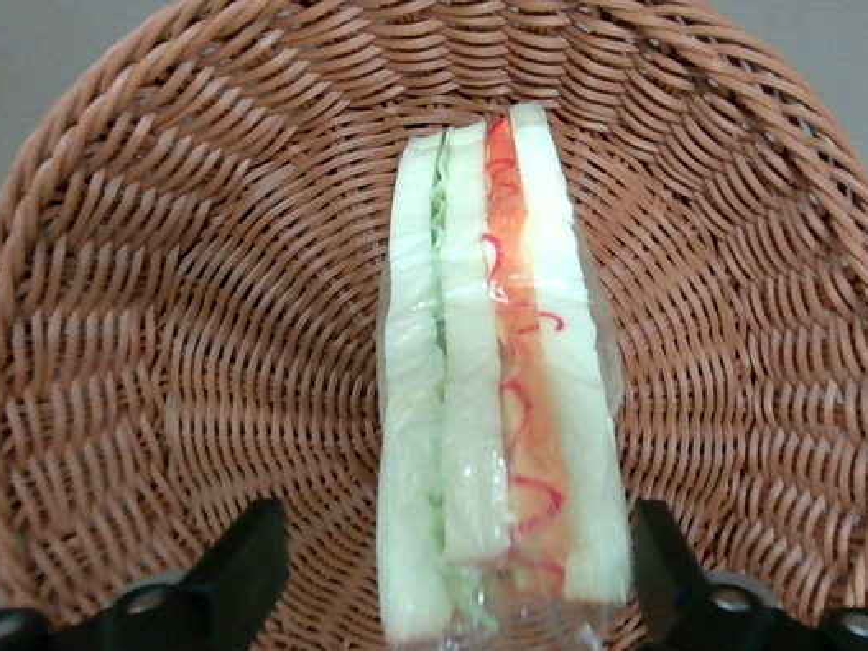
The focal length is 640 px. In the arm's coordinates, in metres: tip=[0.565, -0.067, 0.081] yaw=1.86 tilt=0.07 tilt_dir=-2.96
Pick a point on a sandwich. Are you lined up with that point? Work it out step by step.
Sandwich: pixel (495, 401)
Going straight down, the gripper lands at: (465, 515)
Offset right in the picture ≈ 0.009 m
Offset up in the picture ≈ 0.036 m
Picture right, in the arm's axes = (cos(yaw), sin(yaw)) = (cos(1.86), sin(1.86)) = (-0.285, 0.958)
Picture up, in the arm's axes = (-sin(yaw), cos(yaw)) = (-0.958, -0.285)
Move = offset right · picture right + offset up · picture up = 0.009 · (-0.285, 0.958) + 0.036 · (-0.958, -0.285) = (-0.037, -0.002) m
Goal = tip + move = (0.565, -0.067) + (-0.037, -0.002) = (0.528, -0.069) m
Length of the move = √((-0.037)² + (-0.002)²) = 0.037 m
Lined up (within 0.02 m)? 0.037 ≥ 0.02, so no
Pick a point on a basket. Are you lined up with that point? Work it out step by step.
Basket: pixel (773, 336)
Going straight down, the gripper lands at: (465, 515)
Offset right in the picture ≈ 0.103 m
Offset up in the picture ≈ 0.037 m
Picture right, in the arm's axes = (cos(yaw), sin(yaw)) = (cos(1.86), sin(1.86)) = (-0.285, 0.958)
Picture up, in the arm's axes = (-sin(yaw), cos(yaw)) = (-0.958, -0.285)
Move = offset right · picture right + offset up · picture up = 0.103 · (-0.285, 0.958) + 0.037 · (-0.958, -0.285) = (-0.065, 0.088) m
Goal = tip + move = (0.565, -0.067) + (-0.065, 0.088) = (0.500, 0.021) m
Length of the move = √((-0.065)² + 0.088²) = 0.109 m
Lined up (within 0.02 m)? 0.109 ≥ 0.02, so no
